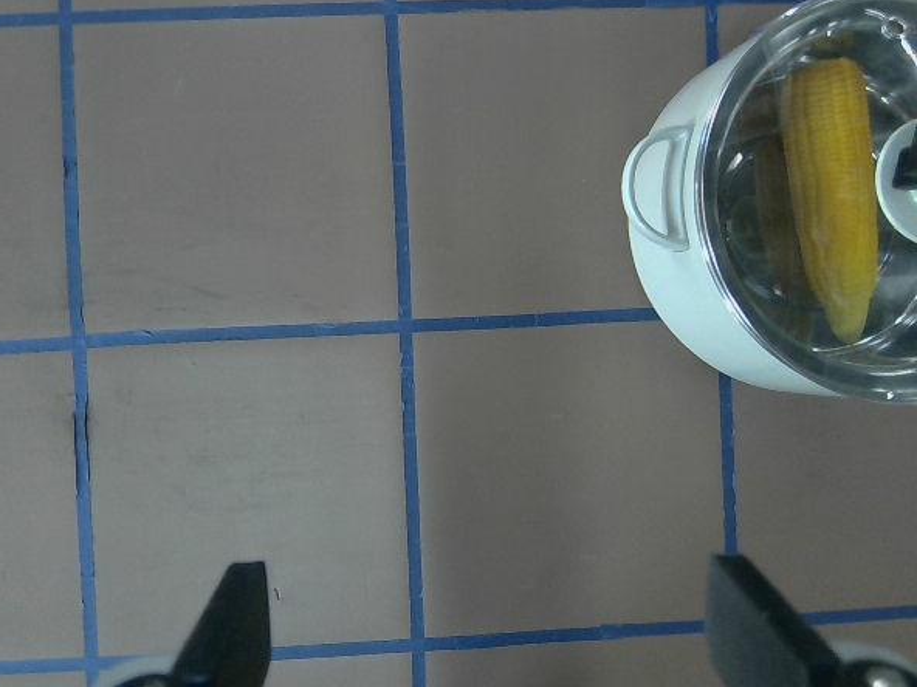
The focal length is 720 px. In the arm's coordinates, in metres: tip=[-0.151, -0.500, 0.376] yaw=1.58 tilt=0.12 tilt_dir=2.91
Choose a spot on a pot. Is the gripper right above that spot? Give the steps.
Pot: at (728, 296)
Going straight down, the gripper lands at: (428, 402)
Offset right in the picture ≈ 0.171 m
Offset up in the picture ≈ 0.072 m
Picture right, in the arm's axes = (cos(yaw), sin(yaw)) = (cos(1.58), sin(1.58)) = (-0.009, 1.000)
Picture up, in the arm's axes = (-sin(yaw), cos(yaw)) = (-1.000, -0.009)
Move = offset right * picture right + offset up * picture up = 0.171 * (-0.009, 1.000) + 0.072 * (-1.000, -0.009) = (-0.074, 0.170) m
New position = tip + move = (-0.151, -0.500) + (-0.074, 0.170) = (-0.225, -0.330) m
Length of the move = sqrt((-0.074)^2 + 0.170^2) = 0.185 m
Lined up (within 0.02 m)? 0.185 >= 0.02, so no
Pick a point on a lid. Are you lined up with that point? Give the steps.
Lid: at (809, 149)
Going straight down, the gripper lands at: (428, 402)
Offset right in the picture ≈ 0.245 m
Offset up in the picture ≈ 0.168 m
Picture right, in the arm's axes = (cos(yaw), sin(yaw)) = (cos(1.58), sin(1.58)) = (-0.009, 1.000)
Picture up, in the arm's axes = (-sin(yaw), cos(yaw)) = (-1.000, -0.009)
Move = offset right * picture right + offset up * picture up = 0.245 * (-0.009, 1.000) + 0.168 * (-1.000, -0.009) = (-0.170, 0.243) m
New position = tip + move = (-0.151, -0.500) + (-0.170, 0.243) = (-0.321, -0.257) m
Length of the move = sqrt((-0.170)^2 + 0.243^2) = 0.297 m
Lined up (within 0.02 m)? 0.297 >= 0.02, so no
